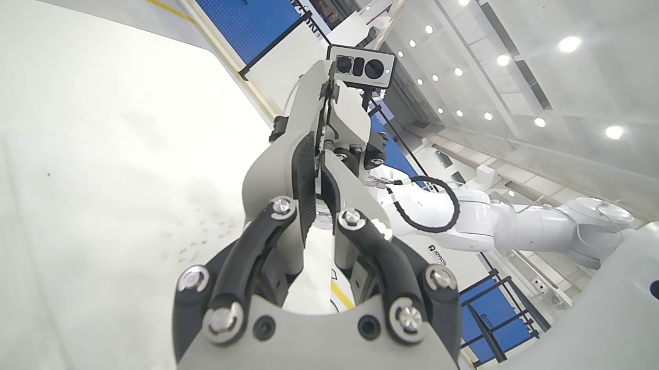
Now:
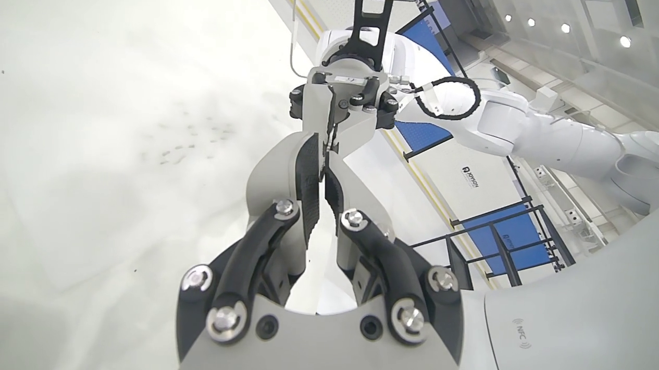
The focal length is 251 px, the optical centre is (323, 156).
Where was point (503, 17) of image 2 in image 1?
[436, 110]
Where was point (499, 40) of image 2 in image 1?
[436, 128]
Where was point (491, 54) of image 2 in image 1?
[432, 140]
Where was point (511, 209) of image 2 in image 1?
[482, 285]
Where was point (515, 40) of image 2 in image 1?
[449, 127]
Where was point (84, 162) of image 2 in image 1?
[113, 263]
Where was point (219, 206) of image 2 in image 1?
hidden
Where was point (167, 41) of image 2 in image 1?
[180, 145]
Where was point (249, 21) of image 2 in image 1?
[240, 124]
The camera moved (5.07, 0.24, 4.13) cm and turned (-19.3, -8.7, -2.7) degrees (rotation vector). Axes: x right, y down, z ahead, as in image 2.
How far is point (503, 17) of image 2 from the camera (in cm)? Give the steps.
Same point in image 1: (436, 110)
Lens distortion: too large to triangulate
Estimated depth ≈ 604.6 cm
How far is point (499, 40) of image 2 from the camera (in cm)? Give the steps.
Same point in image 1: (436, 128)
Lens distortion: too large to triangulate
Estimated depth ≈ 641.9 cm
